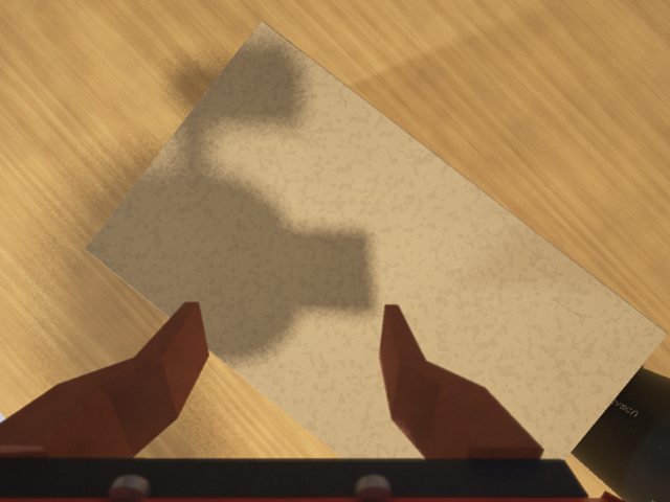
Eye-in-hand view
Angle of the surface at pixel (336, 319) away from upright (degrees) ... 90
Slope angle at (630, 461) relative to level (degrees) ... 90
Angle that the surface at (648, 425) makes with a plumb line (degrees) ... 0
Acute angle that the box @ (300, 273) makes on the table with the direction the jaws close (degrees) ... 37
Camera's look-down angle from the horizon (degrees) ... 88
